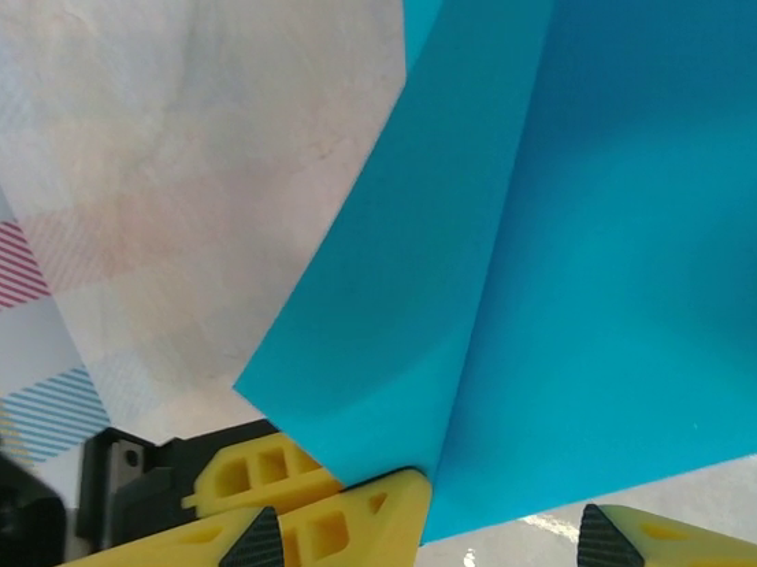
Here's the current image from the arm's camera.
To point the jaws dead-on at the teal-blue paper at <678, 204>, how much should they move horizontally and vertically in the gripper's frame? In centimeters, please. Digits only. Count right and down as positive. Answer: 4.7, -4.9
